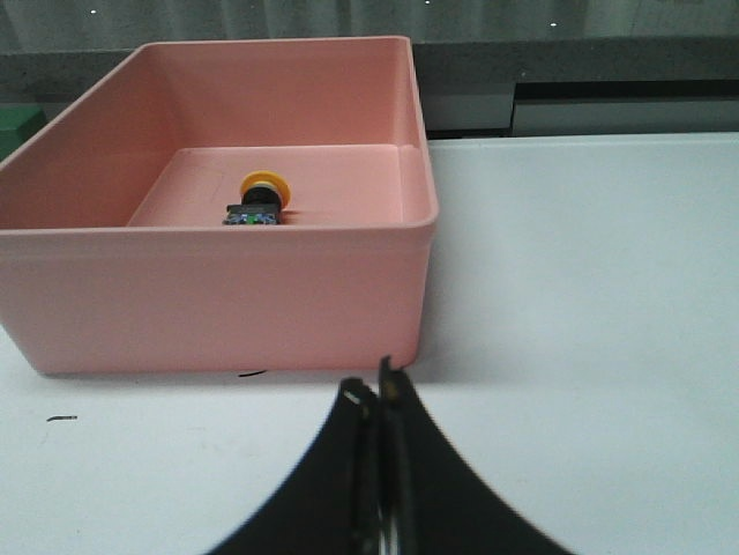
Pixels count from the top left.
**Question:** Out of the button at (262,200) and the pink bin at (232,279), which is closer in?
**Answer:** pink bin

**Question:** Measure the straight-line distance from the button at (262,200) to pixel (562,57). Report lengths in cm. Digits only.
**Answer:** 31.3

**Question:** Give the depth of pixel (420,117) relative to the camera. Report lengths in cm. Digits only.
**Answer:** 35.2

